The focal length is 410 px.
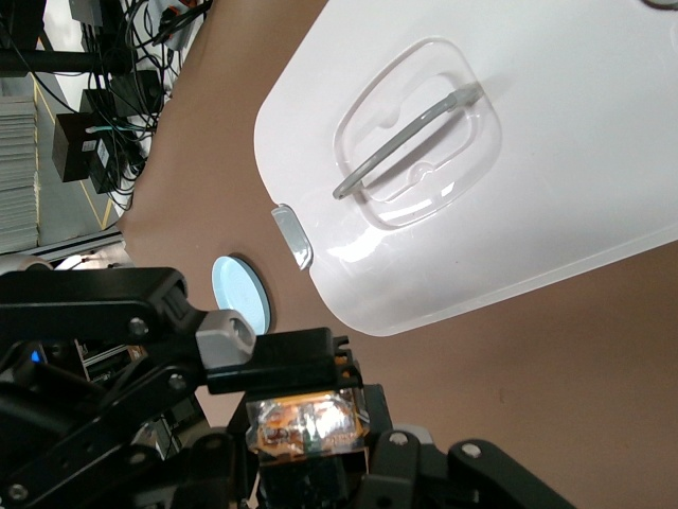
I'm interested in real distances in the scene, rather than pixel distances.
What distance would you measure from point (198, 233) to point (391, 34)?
72.4 centimetres

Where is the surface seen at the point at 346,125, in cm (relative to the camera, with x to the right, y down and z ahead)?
(0.4, -9.9, 31.1)

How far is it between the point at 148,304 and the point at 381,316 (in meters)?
0.240

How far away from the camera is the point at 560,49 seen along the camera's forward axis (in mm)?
198

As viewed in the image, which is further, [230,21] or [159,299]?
[230,21]

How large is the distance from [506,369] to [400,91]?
1.066 feet

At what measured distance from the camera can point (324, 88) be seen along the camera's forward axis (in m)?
0.314

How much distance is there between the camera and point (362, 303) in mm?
354

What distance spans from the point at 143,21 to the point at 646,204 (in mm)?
849

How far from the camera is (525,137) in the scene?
0.223 meters

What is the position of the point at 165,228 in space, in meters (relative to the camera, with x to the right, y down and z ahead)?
(-0.437, -0.069, 1.016)

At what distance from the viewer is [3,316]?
0.404 ft

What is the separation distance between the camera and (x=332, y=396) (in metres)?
0.120

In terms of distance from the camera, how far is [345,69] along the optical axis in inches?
11.63

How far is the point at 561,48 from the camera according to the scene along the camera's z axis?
19.8 centimetres

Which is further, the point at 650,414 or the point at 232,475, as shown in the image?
the point at 650,414

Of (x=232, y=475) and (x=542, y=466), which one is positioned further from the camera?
(x=542, y=466)
